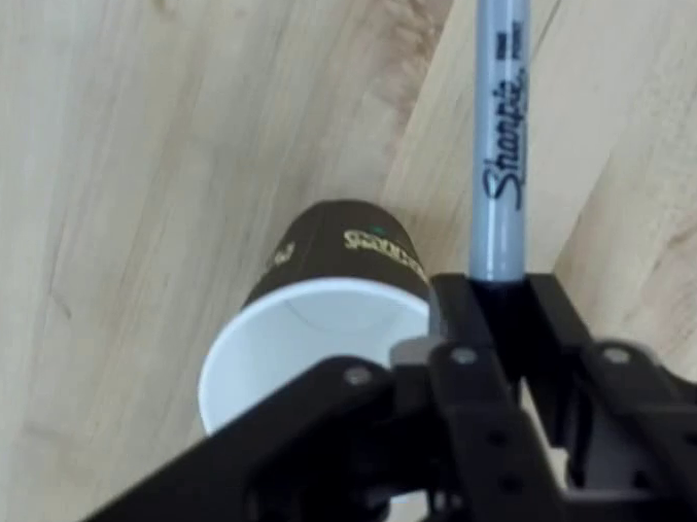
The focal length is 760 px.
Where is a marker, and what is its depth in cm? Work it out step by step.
Pixel: (501, 84)
Endpoints: (476, 79), (528, 81)
Apparent span = √((528 − 476)² + (81 − 79)²) = 52 px
Physical span ≈ 1.1 cm
Depth = focal length × physical span ÷ apparent span = 760 × 1.1 ÷ 52 = 16.1 cm
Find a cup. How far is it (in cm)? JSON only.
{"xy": [352, 238], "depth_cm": 27.6}
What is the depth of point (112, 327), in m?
0.354
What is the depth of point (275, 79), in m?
0.305
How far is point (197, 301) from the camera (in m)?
0.348
